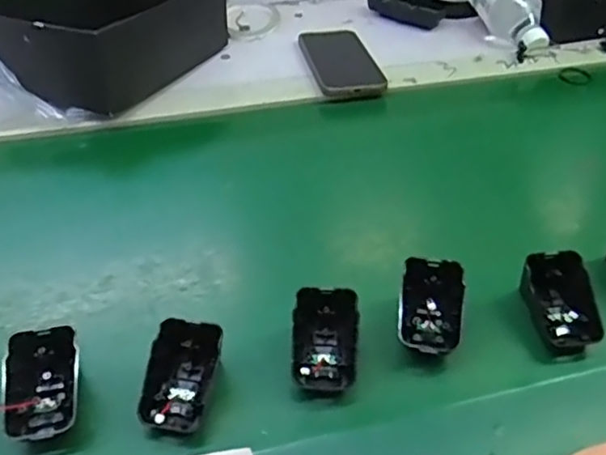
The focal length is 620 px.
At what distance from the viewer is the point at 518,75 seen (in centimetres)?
75.8

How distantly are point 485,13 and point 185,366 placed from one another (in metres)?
0.62

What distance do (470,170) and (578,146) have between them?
0.587 ft

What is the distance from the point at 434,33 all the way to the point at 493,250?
0.43m

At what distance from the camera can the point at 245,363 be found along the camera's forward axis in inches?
17.35

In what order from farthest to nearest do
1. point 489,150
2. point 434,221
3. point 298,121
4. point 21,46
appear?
point 434,221
point 489,150
point 298,121
point 21,46

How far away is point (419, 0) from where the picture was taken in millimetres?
881

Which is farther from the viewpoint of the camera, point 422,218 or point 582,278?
point 422,218

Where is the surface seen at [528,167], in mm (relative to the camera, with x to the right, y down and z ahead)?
(363, -96, 992)

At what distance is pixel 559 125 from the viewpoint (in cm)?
91.2

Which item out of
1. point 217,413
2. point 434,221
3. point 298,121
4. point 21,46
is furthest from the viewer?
point 434,221

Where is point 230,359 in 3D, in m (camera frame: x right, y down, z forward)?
(-0.052, 0.094, 0.441)

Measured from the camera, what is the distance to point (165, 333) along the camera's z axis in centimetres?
40.3

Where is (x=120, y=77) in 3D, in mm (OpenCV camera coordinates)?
(-190, -157, 644)

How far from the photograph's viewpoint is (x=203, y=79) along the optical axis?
72.3 centimetres

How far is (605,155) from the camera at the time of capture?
35.71 inches

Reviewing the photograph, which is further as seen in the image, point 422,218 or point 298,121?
point 422,218

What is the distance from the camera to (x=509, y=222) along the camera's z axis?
106.0 cm

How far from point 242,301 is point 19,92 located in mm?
329

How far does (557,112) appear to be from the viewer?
2.931 feet

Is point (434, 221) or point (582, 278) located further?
point (434, 221)

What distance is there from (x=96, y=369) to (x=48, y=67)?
13.60 inches

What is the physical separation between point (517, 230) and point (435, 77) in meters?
0.42
